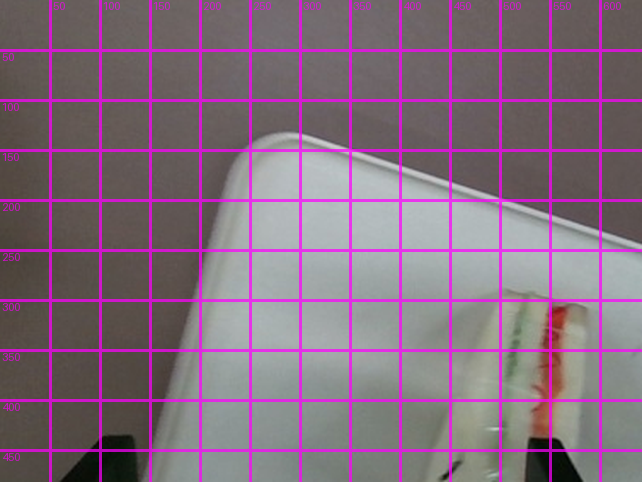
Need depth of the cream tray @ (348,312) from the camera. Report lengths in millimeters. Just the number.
369
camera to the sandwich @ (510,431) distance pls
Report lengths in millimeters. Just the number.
302
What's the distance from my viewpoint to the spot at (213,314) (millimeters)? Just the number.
382
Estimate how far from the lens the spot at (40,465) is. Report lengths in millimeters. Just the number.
413
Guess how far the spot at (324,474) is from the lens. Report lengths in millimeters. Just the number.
383
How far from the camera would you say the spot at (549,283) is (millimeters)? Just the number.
350
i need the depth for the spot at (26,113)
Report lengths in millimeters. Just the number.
387
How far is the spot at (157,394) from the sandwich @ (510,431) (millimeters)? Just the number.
205
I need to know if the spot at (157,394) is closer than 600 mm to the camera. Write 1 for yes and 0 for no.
1
